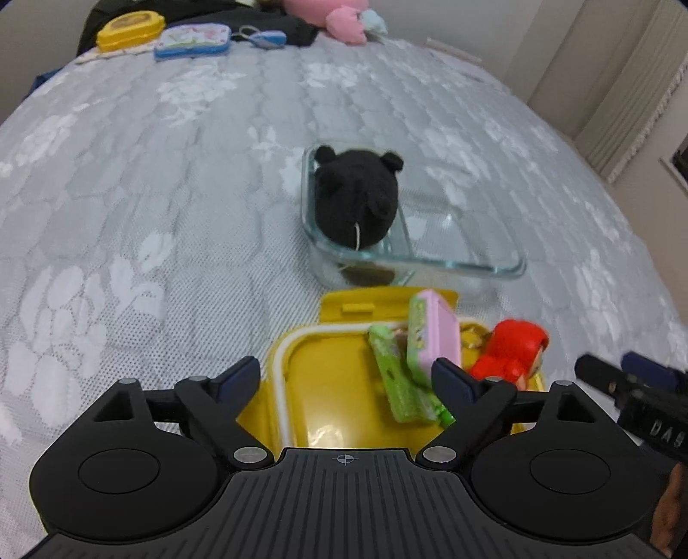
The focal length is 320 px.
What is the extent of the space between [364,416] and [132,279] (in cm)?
18.5

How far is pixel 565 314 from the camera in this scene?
0.982 ft

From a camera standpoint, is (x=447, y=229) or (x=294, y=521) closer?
(x=294, y=521)

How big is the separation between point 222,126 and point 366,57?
500mm

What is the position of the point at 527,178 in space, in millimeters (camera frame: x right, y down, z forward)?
(313, -180, 466)

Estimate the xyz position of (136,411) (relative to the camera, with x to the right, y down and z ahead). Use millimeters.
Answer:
(-56, 34, 68)

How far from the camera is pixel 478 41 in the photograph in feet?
3.12

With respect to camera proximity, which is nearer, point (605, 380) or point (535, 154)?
point (605, 380)

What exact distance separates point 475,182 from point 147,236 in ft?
1.26

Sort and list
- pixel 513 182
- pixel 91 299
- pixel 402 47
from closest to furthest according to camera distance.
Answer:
pixel 91 299 < pixel 513 182 < pixel 402 47

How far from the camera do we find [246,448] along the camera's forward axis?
63 mm

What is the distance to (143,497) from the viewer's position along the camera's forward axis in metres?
0.04

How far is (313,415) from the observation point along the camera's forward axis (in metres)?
0.18

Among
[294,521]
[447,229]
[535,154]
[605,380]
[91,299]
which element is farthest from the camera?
[535,154]

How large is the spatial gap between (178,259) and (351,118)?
312 mm

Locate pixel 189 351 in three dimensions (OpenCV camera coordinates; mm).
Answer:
(-97, 43, 182)

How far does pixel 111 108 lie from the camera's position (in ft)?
0.99

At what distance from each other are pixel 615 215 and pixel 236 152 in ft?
2.67

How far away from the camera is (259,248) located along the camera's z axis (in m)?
0.24

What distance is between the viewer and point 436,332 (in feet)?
0.59

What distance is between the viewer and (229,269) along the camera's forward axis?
0.22m

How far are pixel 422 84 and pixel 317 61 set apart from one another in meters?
0.24

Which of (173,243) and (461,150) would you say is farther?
(461,150)
